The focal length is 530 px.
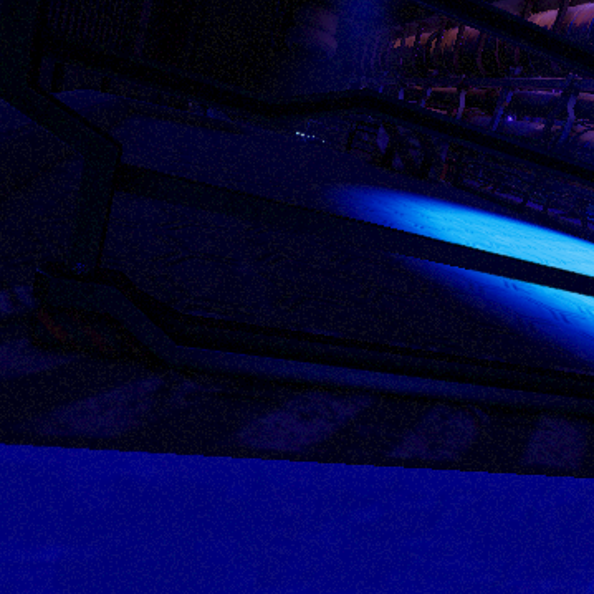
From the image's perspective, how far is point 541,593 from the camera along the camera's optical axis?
1170 mm

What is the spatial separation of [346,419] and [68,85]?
6043 millimetres

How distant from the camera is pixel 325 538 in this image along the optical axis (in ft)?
3.20

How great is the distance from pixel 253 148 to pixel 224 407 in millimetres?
5410

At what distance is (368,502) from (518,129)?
13677 millimetres

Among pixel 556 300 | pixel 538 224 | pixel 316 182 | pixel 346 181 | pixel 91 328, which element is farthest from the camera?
pixel 538 224

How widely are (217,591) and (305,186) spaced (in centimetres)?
348

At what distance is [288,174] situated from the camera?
180 inches

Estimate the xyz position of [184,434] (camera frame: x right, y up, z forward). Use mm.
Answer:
(-174, -215, 899)

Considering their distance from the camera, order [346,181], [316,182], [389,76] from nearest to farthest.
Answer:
[316,182] < [346,181] < [389,76]

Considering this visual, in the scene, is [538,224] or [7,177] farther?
[538,224]

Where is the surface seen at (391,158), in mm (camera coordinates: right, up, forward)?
(1951, 2864, 10471)

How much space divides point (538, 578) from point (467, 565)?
0.67 feet

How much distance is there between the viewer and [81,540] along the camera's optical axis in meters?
0.87

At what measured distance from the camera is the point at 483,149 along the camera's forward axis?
3.45 ft

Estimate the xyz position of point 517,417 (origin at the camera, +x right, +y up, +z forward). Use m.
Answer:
(0.53, -0.29, 1.25)

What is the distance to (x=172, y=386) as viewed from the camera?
1.02m

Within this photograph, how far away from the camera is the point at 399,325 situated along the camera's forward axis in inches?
65.1

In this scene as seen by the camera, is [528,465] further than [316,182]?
No

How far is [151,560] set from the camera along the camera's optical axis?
915 millimetres

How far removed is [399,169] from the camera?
1039 cm

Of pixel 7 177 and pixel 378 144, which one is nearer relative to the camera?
pixel 7 177

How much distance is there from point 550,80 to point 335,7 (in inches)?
670
